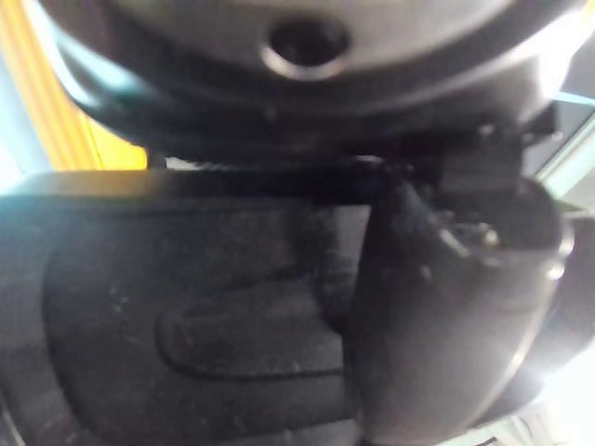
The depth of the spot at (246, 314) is 7.2 cm.
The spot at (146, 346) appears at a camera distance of 7.0 cm.
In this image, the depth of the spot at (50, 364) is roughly 6.6 cm.
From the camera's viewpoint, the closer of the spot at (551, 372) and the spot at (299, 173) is the spot at (299, 173).
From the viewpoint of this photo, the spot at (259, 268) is 6.9 cm away.
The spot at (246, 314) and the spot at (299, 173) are 3.8 cm apart.
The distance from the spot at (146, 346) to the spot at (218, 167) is 4.8 cm.
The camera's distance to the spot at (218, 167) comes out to 6.2 cm.
